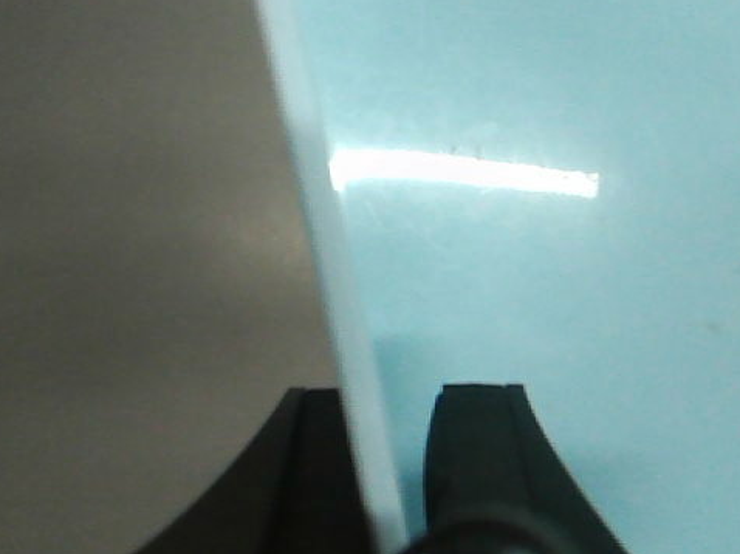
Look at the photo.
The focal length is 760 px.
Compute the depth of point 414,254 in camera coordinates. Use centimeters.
16.8

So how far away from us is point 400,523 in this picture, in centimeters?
8.2

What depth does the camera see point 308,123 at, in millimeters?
165

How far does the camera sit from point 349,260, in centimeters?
17.8

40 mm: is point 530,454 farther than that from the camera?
Yes.

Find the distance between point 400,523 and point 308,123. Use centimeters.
10.3

